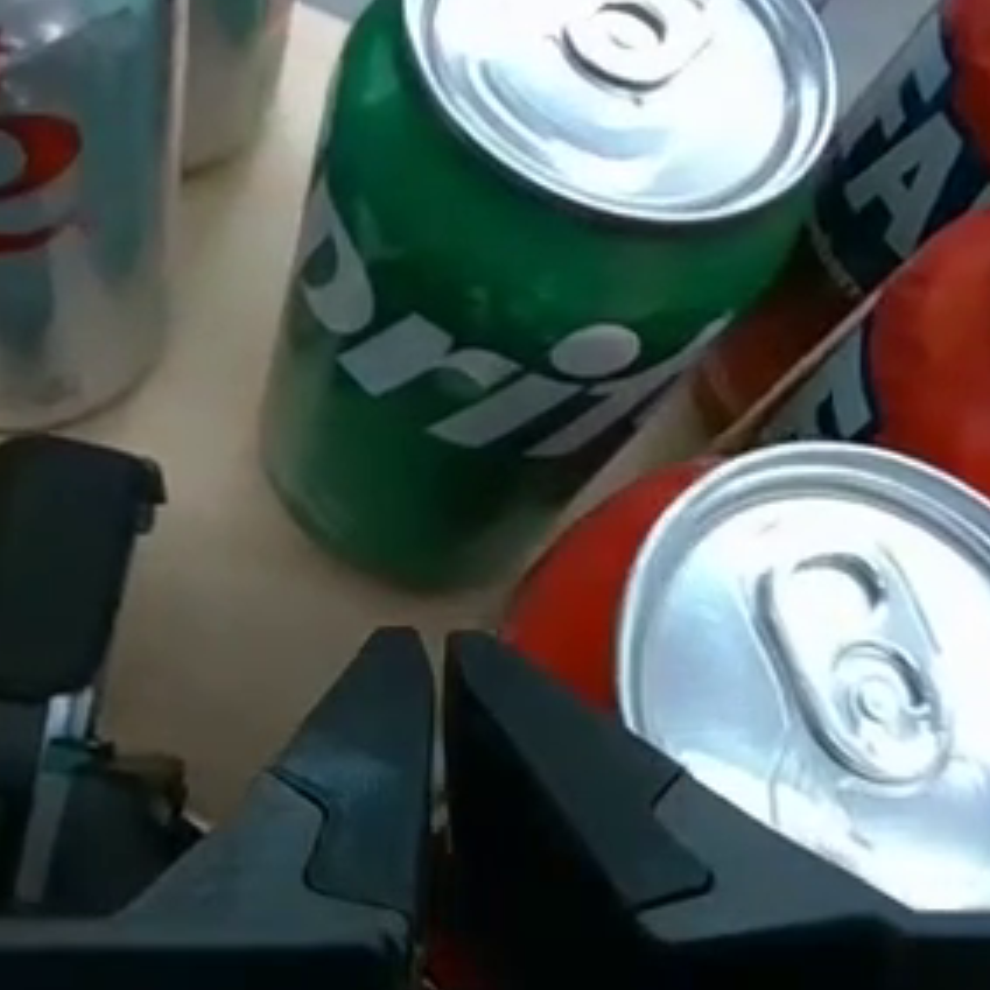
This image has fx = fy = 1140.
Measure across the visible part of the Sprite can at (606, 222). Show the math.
Physical size ≈ 6.0 cm
Edges: (317, 160), (782, 260)
Apparent size = √((782 − 317)² + (260 − 160)²) = 476 px
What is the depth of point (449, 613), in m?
0.23
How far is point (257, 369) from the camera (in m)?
0.25
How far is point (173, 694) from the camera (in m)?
0.22
